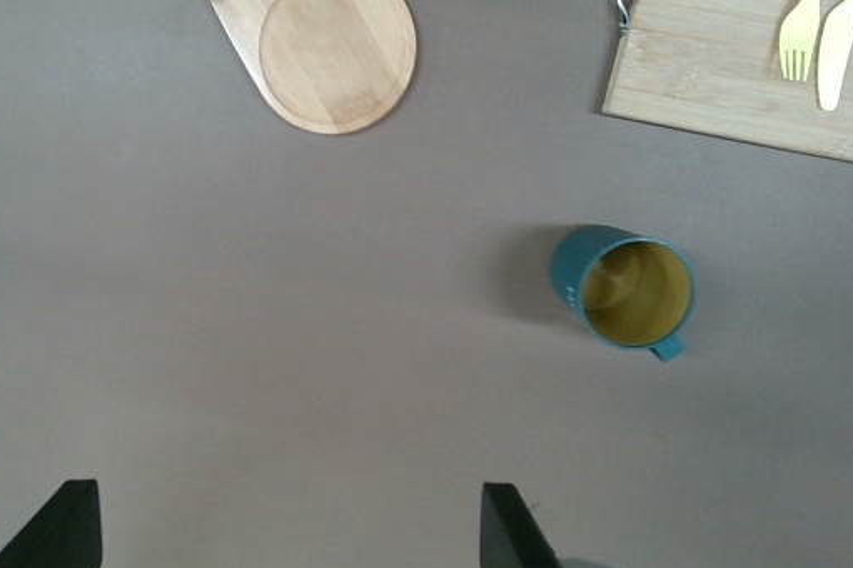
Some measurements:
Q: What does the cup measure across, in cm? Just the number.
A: 11
